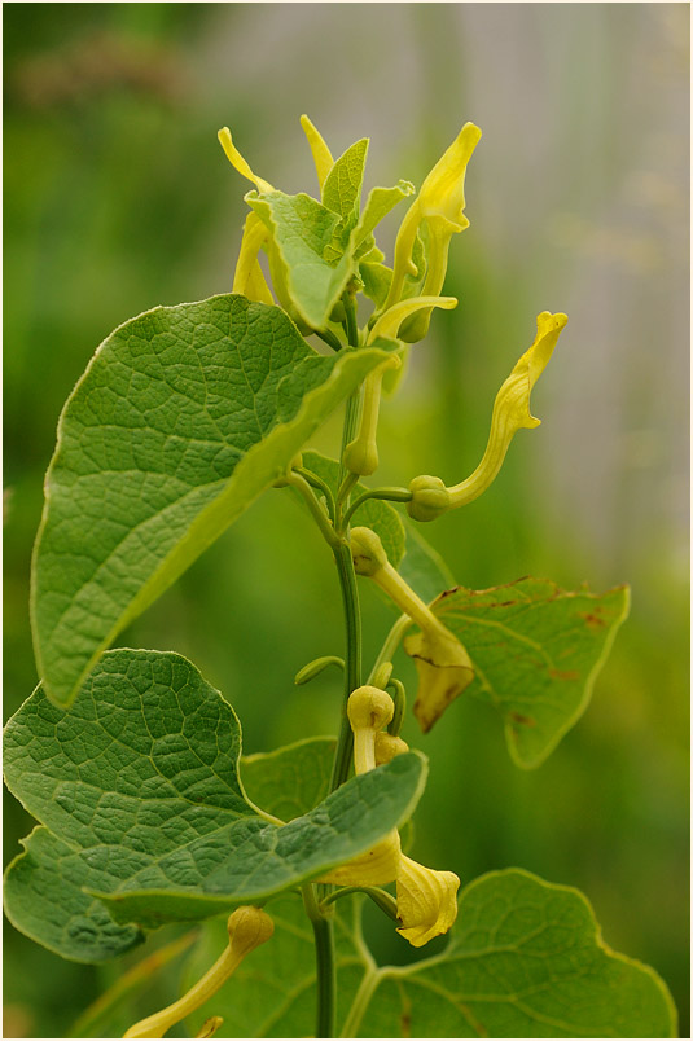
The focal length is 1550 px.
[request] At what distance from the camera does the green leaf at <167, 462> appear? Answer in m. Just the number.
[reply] 0.169
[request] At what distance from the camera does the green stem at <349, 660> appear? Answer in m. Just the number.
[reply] 0.186
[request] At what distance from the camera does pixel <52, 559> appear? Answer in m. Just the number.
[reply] 0.159
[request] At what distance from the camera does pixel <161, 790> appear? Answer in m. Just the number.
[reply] 0.184
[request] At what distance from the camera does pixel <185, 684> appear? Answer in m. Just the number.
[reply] 0.192
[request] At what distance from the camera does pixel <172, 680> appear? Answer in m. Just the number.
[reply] 0.192
